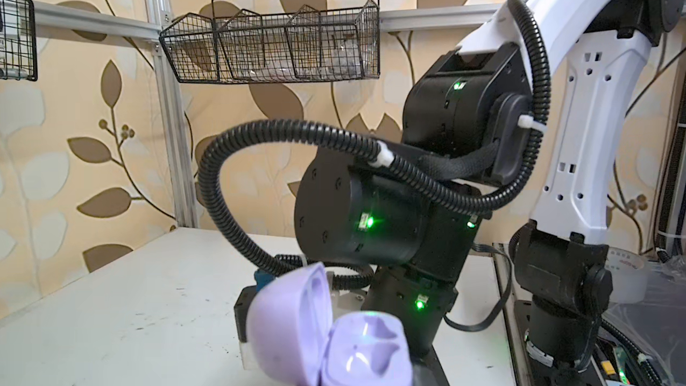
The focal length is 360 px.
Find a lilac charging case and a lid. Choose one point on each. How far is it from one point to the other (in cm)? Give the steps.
Lilac charging case: pixel (355, 358), depth ≈ 8.0 cm
Lid: pixel (290, 309), depth ≈ 8.0 cm
Difference across the image ≈ 1.8 cm
Depth difference = 8.0 - 8.0 = 0.0 cm
Straight-line distance = √(difference across the image² + depth difference²) = √(1.8² + 0.0²) = 1.8 cm
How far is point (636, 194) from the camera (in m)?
0.665
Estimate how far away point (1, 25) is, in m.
0.397
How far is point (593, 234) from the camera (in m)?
0.345
